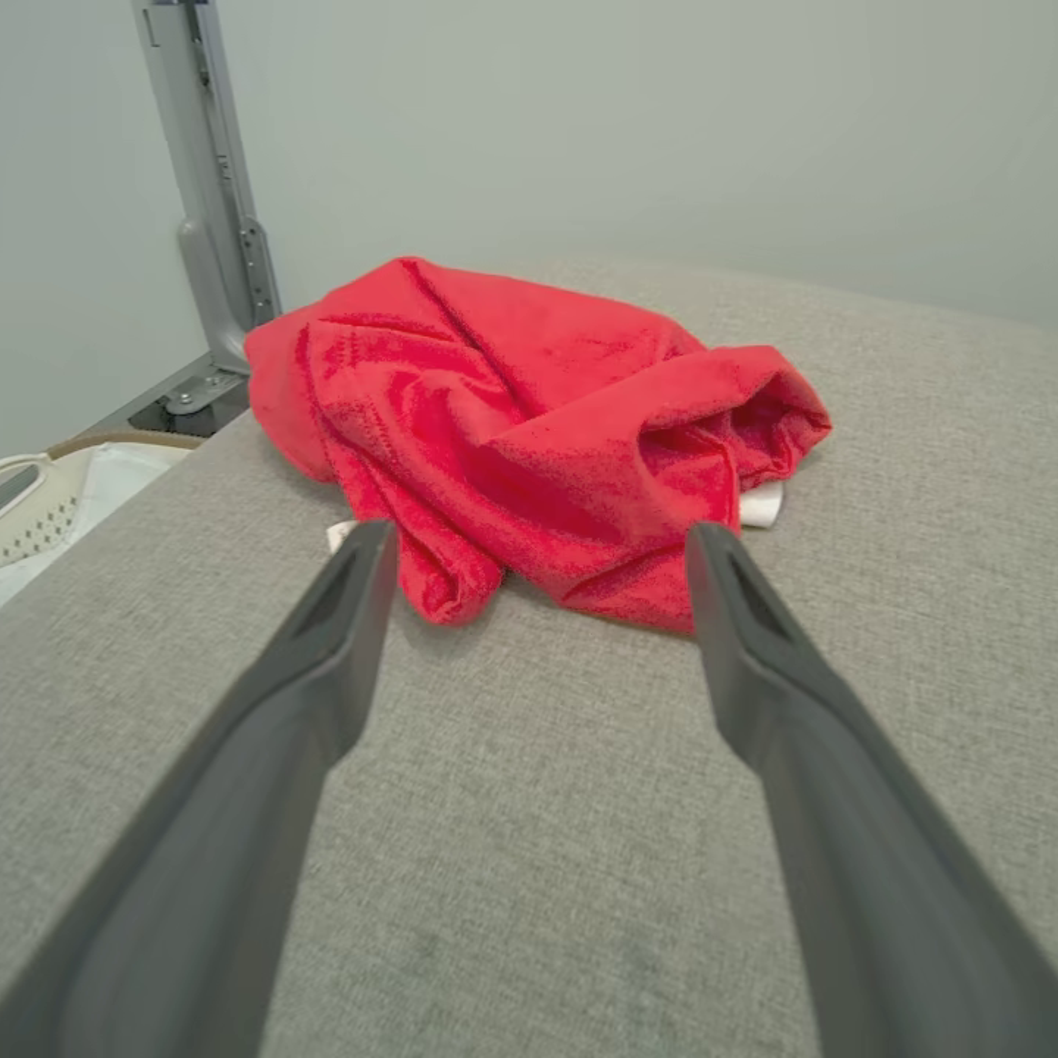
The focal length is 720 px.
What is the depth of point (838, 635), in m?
0.219
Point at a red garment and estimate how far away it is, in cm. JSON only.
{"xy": [614, 420], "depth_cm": 21.2}
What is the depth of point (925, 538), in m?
0.250
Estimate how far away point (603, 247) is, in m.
0.774
